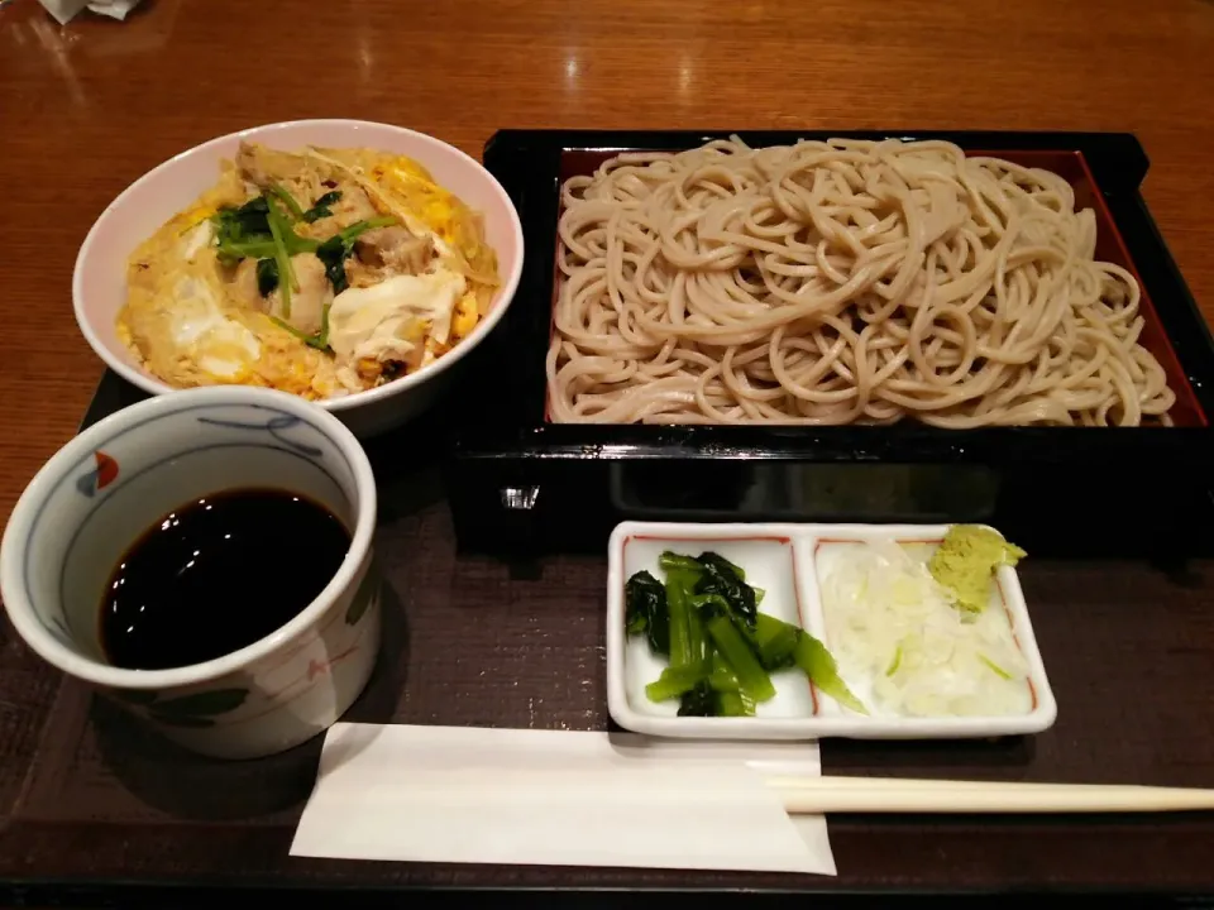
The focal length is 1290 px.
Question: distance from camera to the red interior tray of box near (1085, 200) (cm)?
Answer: Estimated at 43.0 centimeters.

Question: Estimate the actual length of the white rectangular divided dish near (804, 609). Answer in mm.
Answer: Looks like 119 millimeters.

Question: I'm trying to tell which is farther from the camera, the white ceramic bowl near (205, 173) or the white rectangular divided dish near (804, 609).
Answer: The white ceramic bowl.

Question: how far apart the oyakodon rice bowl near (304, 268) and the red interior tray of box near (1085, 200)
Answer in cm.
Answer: Straight line: 25.5 centimeters.

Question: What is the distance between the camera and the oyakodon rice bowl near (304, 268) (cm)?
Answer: I'd say 37.5 centimeters.

